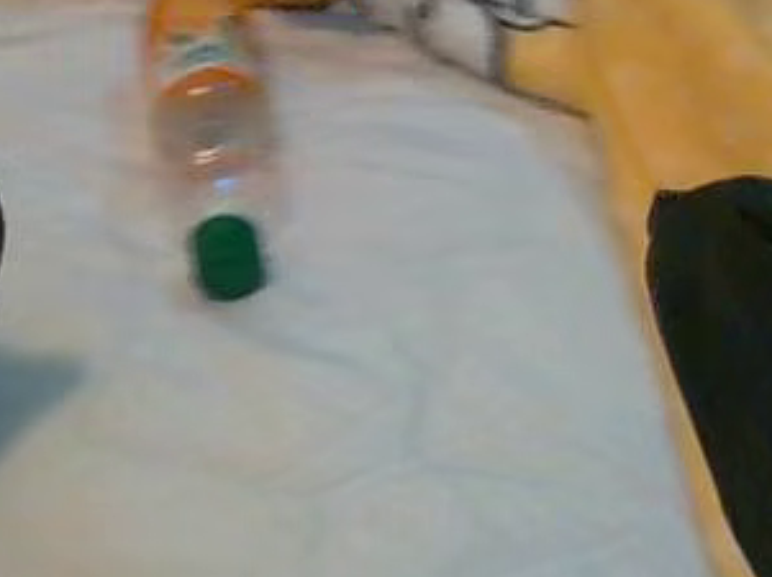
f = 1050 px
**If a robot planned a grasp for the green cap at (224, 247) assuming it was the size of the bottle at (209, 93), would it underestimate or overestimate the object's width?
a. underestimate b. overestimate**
b. overestimate

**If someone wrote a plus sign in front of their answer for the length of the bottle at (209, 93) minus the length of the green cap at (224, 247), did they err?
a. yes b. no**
b. no

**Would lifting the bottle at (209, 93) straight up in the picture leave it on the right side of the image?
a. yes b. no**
b. no

